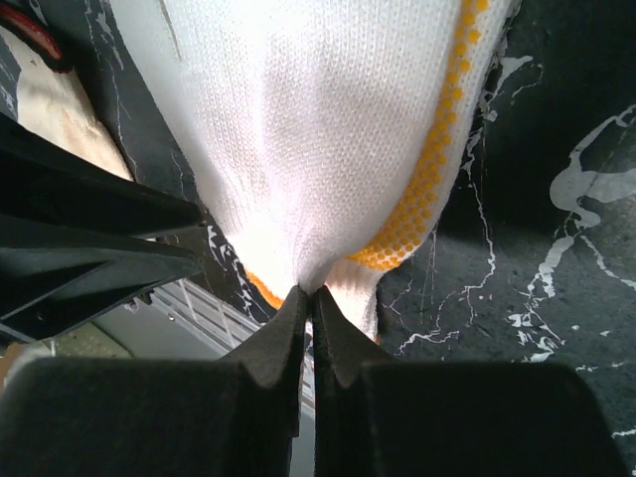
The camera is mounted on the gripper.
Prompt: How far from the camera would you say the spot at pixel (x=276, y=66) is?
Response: The spot at pixel (x=276, y=66) sits about 4.8 in away.

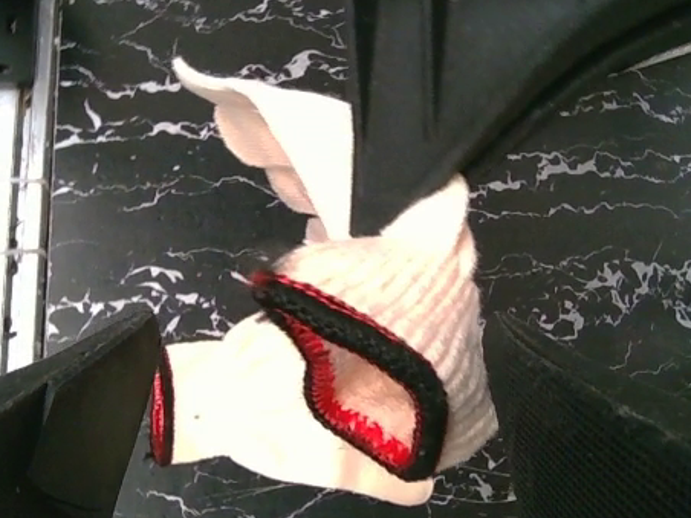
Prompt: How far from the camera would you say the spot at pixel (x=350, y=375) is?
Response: The spot at pixel (x=350, y=375) sits about 5.1 in away.

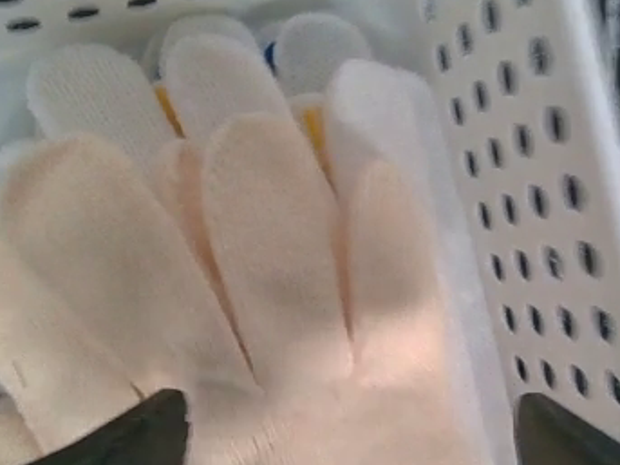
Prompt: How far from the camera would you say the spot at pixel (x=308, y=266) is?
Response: The spot at pixel (x=308, y=266) sits about 6.6 in away.

